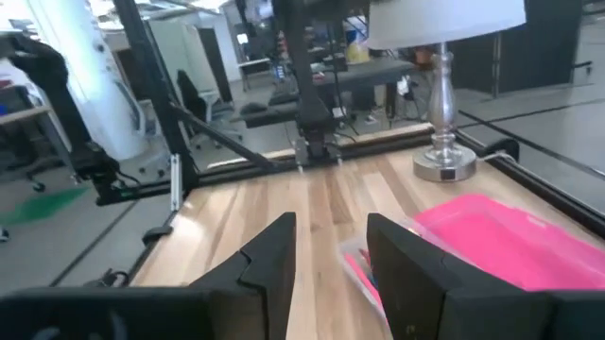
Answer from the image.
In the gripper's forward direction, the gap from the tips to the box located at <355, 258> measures 11.0 inches.
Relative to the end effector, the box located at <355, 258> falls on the right.
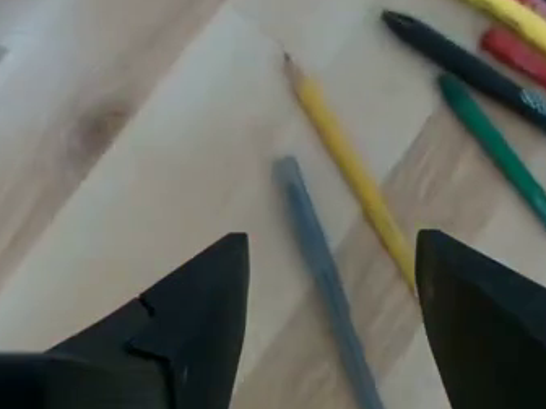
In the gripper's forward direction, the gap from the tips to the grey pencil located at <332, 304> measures 2.8 inches.
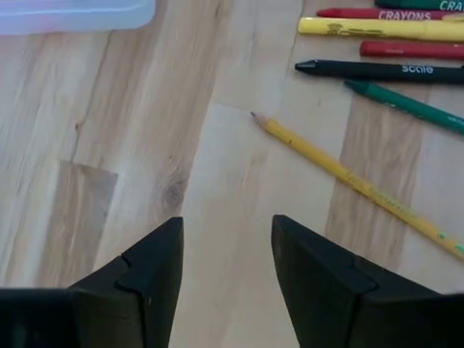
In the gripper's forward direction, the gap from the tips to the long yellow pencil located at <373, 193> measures 3.0 inches.
